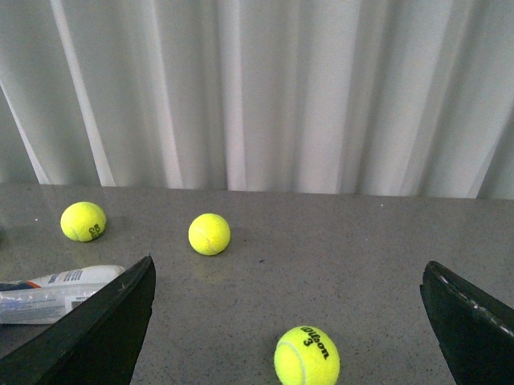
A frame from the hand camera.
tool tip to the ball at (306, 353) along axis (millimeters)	115
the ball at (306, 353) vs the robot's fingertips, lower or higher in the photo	lower
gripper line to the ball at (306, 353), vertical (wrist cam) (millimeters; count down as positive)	+217
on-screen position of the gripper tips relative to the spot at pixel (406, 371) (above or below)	above
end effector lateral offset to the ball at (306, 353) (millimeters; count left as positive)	-39
